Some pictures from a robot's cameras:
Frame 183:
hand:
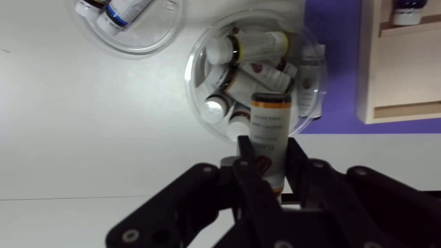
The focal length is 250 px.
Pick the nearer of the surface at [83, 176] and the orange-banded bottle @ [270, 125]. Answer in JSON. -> {"value": "orange-banded bottle @ [270, 125]"}
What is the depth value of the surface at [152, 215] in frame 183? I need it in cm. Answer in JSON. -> {"value_cm": 8.9}
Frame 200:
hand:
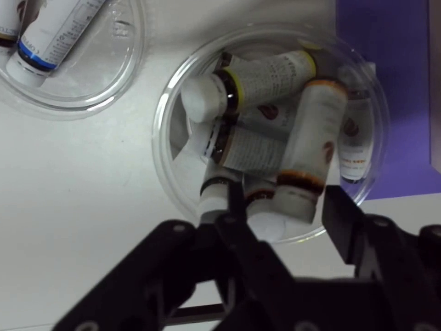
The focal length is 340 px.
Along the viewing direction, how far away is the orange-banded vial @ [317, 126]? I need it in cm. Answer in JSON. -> {"value_cm": 16.9}
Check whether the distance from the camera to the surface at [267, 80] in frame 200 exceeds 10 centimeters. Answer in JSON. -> {"value": true}
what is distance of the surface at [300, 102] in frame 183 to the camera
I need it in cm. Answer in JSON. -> {"value_cm": 27.5}
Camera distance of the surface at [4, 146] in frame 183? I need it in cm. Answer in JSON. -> {"value_cm": 33.3}
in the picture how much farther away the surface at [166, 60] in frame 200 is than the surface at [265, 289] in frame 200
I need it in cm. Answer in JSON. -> {"value_cm": 14.1}
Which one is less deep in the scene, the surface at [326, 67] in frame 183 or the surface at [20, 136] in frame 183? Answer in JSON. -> {"value": "surface at [326, 67] in frame 183"}
